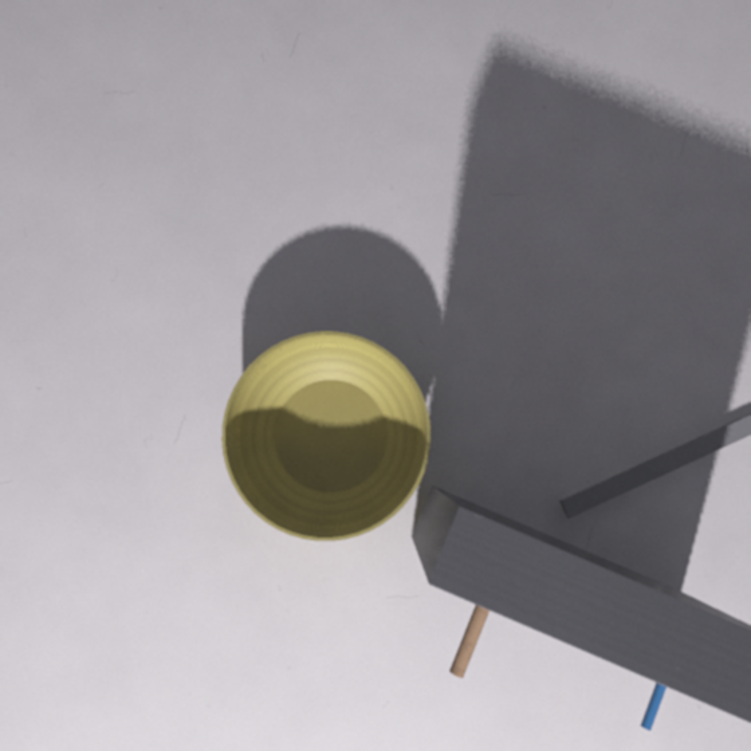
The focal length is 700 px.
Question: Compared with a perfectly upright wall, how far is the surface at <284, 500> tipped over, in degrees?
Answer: 43

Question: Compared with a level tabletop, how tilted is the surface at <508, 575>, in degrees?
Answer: 0

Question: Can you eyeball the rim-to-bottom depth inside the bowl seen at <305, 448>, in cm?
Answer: 3.7

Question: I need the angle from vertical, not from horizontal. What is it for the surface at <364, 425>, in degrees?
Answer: 90

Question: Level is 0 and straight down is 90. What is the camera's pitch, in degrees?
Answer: 84

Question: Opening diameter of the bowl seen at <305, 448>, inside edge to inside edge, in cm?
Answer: 10.8

